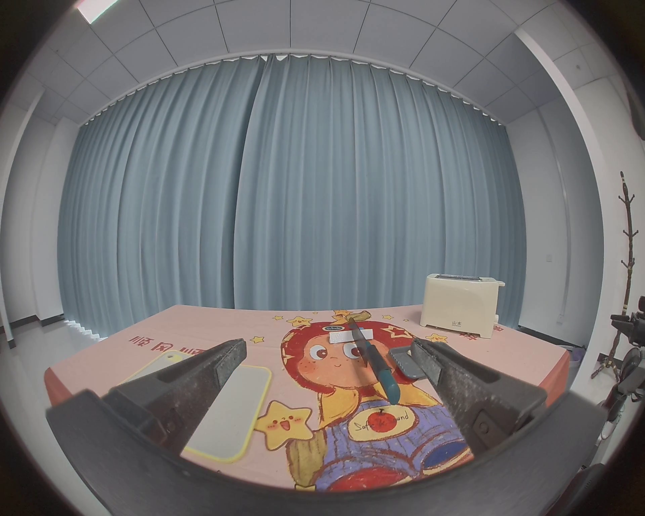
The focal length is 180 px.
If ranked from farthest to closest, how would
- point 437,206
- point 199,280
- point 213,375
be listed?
point 437,206 > point 199,280 > point 213,375

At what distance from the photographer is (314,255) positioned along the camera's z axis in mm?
1153

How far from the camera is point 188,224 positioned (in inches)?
41.09

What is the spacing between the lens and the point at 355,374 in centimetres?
29.5

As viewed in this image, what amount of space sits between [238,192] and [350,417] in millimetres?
1210

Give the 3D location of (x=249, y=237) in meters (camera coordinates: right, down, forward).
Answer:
(-0.483, -0.138, 1.100)

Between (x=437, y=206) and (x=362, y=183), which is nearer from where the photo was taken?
(x=362, y=183)

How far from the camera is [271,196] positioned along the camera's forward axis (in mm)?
1095

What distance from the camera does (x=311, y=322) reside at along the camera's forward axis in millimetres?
553

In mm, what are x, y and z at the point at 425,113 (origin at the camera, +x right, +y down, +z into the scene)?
(973, -1381, 1215)

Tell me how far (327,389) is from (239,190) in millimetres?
1163

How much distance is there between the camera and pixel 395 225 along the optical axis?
1.233 meters

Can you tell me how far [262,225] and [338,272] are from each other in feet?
1.956

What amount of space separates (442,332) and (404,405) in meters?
0.323

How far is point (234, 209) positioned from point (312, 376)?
44.10 inches

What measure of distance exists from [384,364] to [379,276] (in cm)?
102.2

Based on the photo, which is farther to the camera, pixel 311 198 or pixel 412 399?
pixel 311 198

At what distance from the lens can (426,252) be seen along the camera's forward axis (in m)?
1.261

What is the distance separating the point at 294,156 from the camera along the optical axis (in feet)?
3.648

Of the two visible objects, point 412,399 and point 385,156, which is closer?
point 412,399

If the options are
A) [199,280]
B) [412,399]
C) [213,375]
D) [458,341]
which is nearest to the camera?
[213,375]

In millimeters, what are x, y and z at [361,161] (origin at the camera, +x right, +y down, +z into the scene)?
(279, -702, 1156)

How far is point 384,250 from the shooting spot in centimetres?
118.9
